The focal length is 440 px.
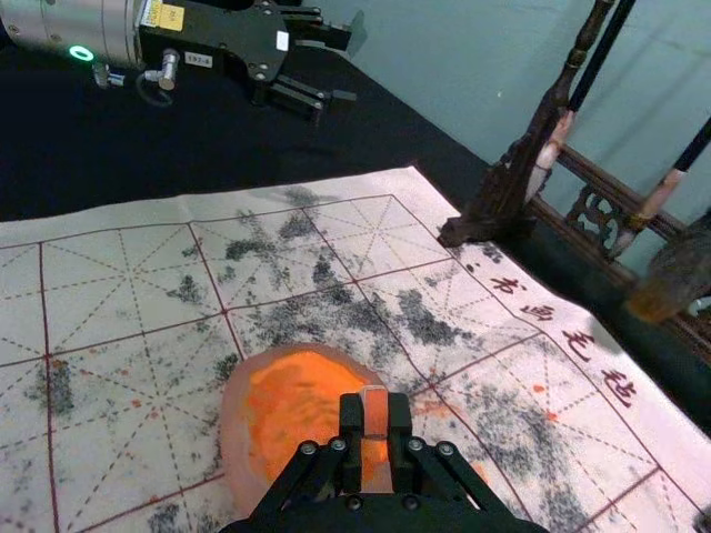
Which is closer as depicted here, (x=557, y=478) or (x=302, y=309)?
(x=557, y=478)

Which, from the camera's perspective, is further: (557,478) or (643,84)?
(643,84)

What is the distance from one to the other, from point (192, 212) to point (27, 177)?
0.447 feet

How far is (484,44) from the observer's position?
503mm

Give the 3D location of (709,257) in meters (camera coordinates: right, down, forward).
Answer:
(0.185, -0.005, 0.225)

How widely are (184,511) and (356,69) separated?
67.6 centimetres

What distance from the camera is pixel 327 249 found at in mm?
354

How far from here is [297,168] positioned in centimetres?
44.1

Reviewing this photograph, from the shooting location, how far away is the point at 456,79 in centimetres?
55.0

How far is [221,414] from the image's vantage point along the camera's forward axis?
0.221 metres

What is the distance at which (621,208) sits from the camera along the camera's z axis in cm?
28.8

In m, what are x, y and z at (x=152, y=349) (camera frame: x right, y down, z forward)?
(-0.117, 0.049, 0.256)

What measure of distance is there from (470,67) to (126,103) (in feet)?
1.311

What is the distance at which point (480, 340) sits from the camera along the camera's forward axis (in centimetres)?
30.2

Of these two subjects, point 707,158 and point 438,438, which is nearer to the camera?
point 438,438

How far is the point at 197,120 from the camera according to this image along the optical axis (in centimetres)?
47.8

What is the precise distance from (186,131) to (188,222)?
15.7 centimetres

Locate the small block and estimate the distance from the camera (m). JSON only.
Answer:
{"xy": [374, 408], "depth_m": 0.160}
